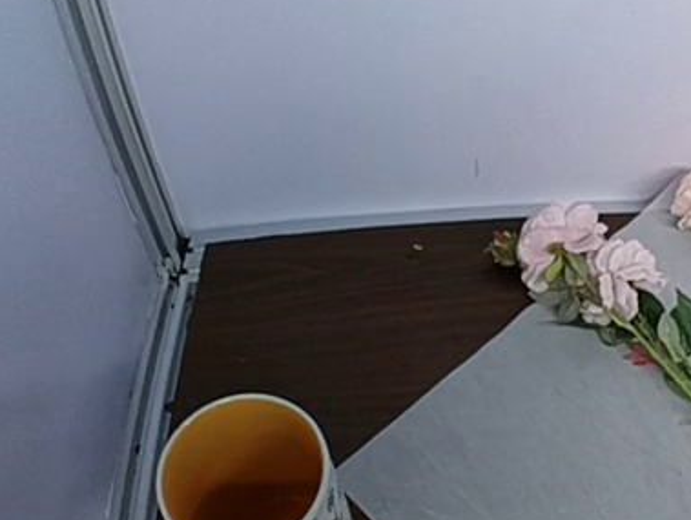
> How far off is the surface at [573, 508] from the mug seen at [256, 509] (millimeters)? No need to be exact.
203
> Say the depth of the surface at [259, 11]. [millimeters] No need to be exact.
469
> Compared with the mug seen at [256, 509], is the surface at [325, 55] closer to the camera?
nope
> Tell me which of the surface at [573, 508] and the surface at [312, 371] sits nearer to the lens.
surface at [573, 508]
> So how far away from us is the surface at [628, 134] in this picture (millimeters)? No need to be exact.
528
